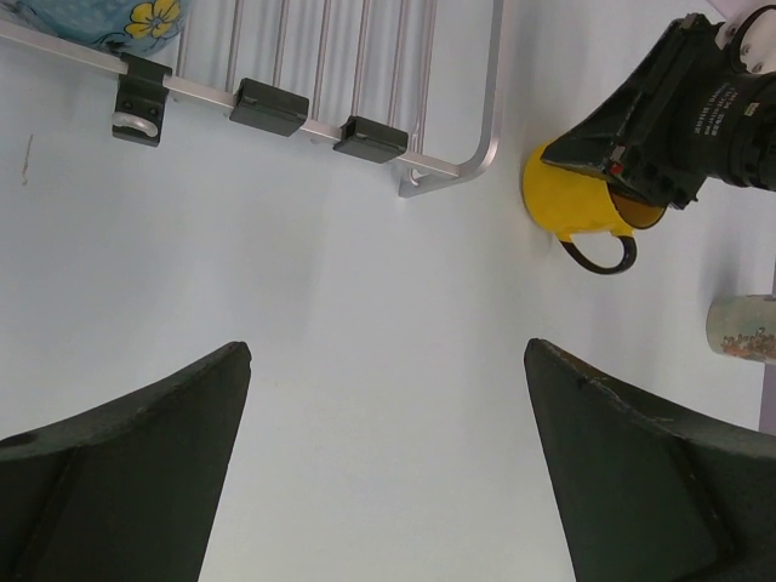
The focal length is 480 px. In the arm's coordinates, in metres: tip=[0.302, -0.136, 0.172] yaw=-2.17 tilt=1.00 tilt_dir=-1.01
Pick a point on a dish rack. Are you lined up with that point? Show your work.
Dish rack: pixel (364, 73)
Going straight down, the gripper lands at: (249, 324)
Error right in the image: about 0.077 m
Error up in the image: about 0.170 m
Image right, in the arm's axes = (cos(yaw), sin(yaw)) = (cos(-2.17), sin(-2.17)) = (-0.564, -0.826)
Image up, in the arm's axes = (-sin(yaw), cos(yaw)) = (0.826, -0.564)
Move = error right * image right + error up * image up = 0.077 * (-0.564, -0.826) + 0.170 * (0.826, -0.564) = (0.097, -0.159) m
Goal = tip + move = (0.302, -0.136) + (0.097, -0.159) = (0.399, -0.295) m
Length of the move = sqrt(0.097^2 + (-0.159)^2) = 0.186 m
Lined up (within 0.02 m)? 0.186 >= 0.02, so no
